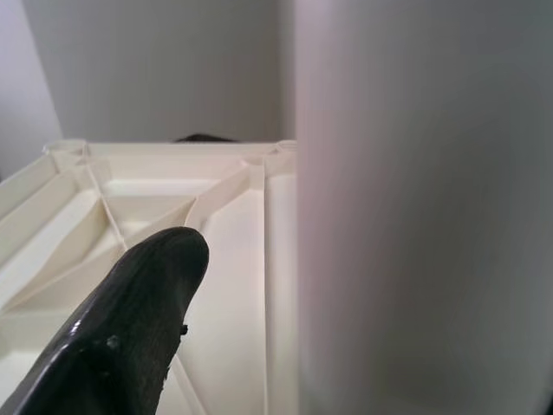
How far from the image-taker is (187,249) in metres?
0.087

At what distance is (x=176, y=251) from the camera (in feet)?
0.270

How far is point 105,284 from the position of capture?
69 millimetres

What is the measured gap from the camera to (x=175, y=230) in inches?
3.64

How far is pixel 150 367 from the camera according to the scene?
2.54 inches

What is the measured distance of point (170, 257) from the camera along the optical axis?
7.9 cm

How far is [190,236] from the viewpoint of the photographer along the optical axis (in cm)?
9.3

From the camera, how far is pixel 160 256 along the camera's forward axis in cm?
7.7

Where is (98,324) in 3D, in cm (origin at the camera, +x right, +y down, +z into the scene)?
(-3.0, 2.0, 5.9)

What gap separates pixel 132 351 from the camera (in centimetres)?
6.0
